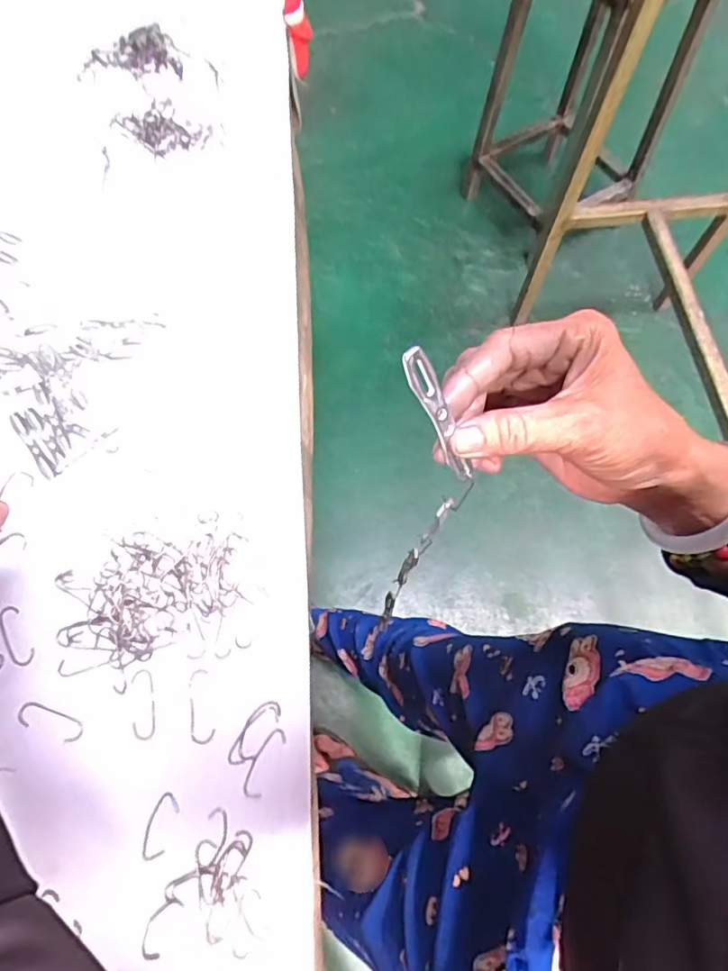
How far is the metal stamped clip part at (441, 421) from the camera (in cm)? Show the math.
Opposite edges: (411, 346), (461, 480)
Physical span ≈ 5.7 cm
Span in the image = √((461 - 411)² + (480 - 346)²) = 143 px
Focal length ≈ 600 px
Depth = focal length × physical span / span in the image = 600 × 5.7 / 143 = 23.9 cm
